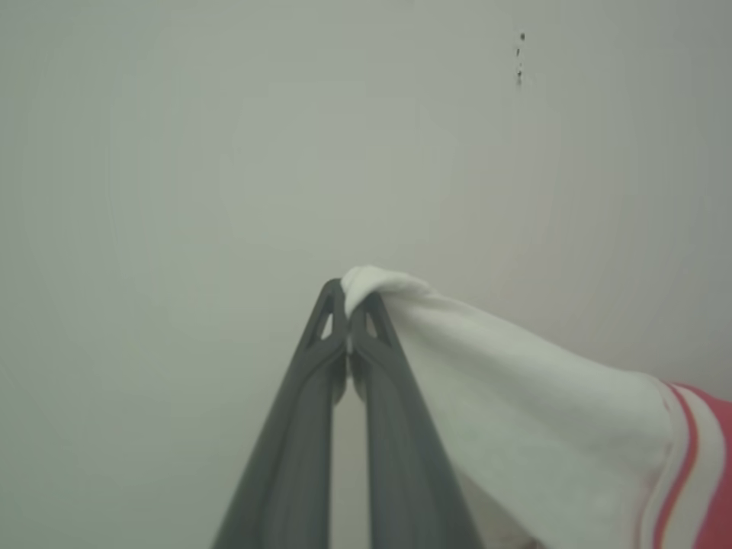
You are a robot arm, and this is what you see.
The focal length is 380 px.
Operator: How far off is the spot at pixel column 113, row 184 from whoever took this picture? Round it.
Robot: I'd estimate 29 cm.
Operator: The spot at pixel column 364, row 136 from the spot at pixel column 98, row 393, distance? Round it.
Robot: Somewhere around 34 cm.
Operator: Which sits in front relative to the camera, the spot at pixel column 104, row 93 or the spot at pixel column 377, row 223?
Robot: That's the spot at pixel column 377, row 223.
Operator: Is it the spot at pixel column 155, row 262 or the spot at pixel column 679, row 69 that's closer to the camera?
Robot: The spot at pixel column 155, row 262, I think.
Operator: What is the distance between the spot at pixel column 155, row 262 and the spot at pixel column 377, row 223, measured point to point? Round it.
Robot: It's about 18 cm.
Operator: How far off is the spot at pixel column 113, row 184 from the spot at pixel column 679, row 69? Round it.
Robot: 60 cm
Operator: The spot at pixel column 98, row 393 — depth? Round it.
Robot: About 32 cm.
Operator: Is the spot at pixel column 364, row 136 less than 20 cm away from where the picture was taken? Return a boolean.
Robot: false
